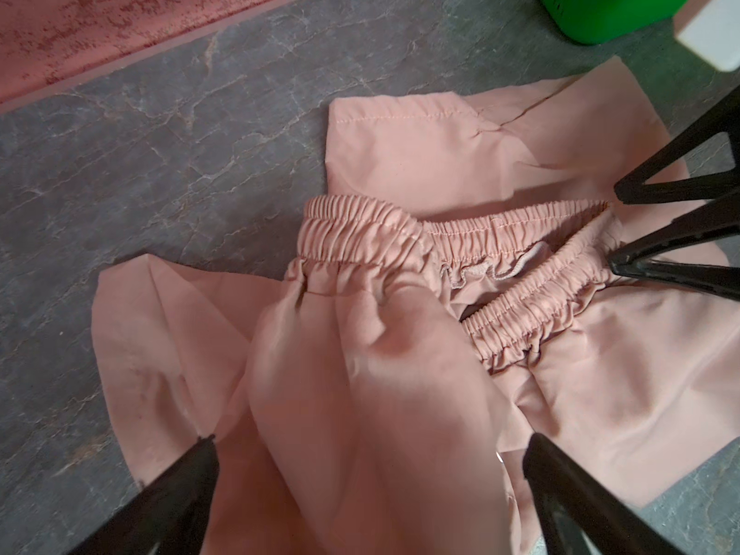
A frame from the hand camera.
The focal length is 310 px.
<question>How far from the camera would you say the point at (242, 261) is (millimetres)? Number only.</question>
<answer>256</answer>
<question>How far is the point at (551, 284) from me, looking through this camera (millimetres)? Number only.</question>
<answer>203</answer>
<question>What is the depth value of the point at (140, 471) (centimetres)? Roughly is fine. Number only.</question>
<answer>20</answer>
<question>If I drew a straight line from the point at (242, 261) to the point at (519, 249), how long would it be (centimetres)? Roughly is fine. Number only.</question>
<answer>21</answer>
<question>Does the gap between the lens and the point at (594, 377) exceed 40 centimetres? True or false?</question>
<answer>false</answer>
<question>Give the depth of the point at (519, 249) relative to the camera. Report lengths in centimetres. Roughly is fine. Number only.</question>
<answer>22</answer>
